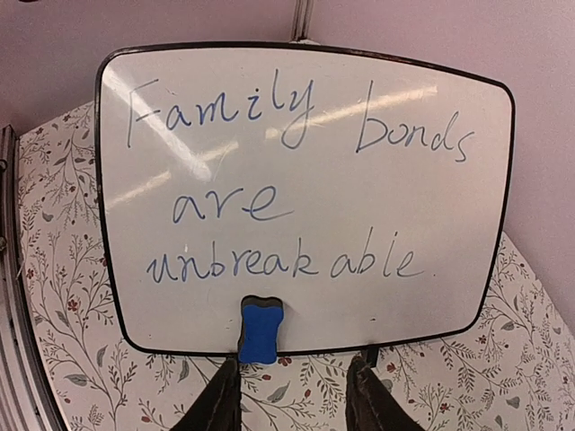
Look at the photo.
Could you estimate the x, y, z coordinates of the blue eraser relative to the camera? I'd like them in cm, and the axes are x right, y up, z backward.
(-2.3, -8.9, -26.2)

